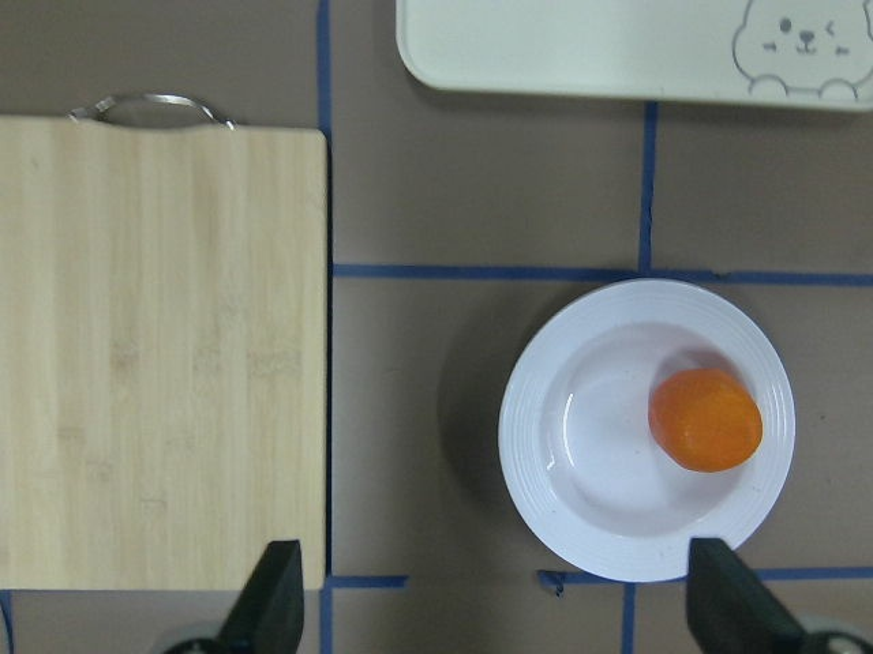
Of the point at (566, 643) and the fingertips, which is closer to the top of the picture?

the fingertips

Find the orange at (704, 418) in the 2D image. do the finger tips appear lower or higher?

lower

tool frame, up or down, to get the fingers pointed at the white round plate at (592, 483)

down

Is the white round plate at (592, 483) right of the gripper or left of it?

right

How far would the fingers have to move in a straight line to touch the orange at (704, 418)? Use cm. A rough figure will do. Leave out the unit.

31

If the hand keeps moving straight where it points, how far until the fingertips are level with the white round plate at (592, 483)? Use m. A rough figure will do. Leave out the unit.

0.32

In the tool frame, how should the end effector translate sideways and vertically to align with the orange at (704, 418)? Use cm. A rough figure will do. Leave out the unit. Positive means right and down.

(17, 3)

